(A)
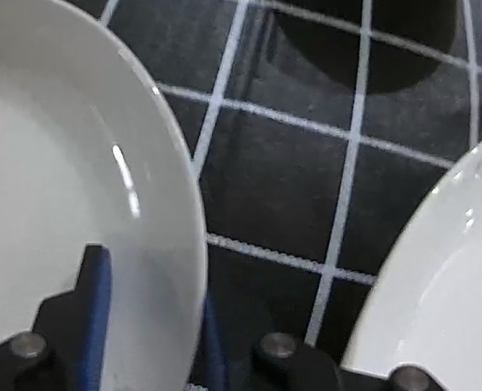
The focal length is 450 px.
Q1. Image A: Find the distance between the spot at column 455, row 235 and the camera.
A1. 4.9 inches

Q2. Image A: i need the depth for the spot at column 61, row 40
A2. 4.8 inches

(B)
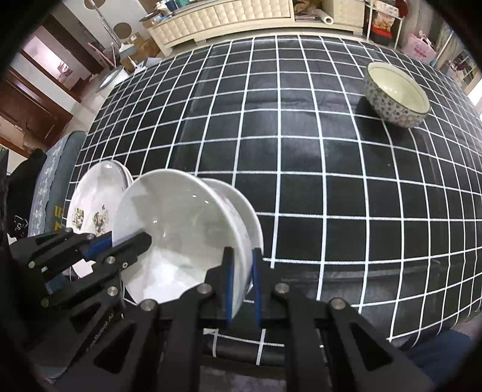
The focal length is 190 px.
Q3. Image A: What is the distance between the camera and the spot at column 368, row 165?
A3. 5.9 inches

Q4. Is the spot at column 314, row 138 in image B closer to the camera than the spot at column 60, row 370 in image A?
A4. no

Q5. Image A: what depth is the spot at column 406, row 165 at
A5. 6.0 inches

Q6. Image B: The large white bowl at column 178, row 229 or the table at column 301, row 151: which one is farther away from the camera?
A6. the table

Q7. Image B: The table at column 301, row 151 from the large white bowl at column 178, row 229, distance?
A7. 6.1 inches

